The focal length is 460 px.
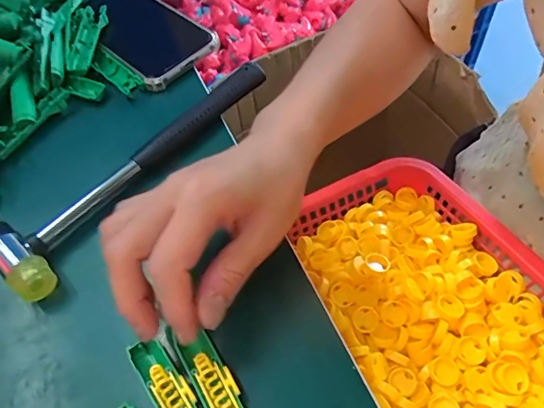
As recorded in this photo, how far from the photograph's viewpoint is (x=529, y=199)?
355 millimetres

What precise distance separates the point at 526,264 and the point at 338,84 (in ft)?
0.649

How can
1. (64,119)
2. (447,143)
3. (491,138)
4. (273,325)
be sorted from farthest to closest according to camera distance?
(447,143) → (491,138) → (64,119) → (273,325)

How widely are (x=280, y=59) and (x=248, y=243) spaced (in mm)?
647

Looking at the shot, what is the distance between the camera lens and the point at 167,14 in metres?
0.449

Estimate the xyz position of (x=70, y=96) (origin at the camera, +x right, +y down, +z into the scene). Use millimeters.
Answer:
(-167, -89, 386)

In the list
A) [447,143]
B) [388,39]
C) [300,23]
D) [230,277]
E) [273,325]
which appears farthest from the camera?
[300,23]

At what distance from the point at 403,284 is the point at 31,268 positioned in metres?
0.255

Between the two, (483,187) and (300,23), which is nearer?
(483,187)

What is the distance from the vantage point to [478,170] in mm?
405

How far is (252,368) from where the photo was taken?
0.262 meters

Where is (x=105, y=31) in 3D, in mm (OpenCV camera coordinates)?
(-151, -156, 424)

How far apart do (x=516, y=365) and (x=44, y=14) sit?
45.8cm

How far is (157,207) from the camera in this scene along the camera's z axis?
0.236 m

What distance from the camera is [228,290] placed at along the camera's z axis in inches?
9.31

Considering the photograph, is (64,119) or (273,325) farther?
(64,119)

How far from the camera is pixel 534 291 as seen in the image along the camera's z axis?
34.2 centimetres

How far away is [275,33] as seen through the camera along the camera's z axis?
1127 mm

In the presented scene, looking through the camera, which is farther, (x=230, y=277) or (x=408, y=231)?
(x=408, y=231)

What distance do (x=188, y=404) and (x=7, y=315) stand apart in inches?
5.36

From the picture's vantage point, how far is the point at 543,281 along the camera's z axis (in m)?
0.337

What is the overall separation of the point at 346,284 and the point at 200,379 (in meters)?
0.154

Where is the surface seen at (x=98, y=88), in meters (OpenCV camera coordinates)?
(-0.146, -0.097, 0.391)
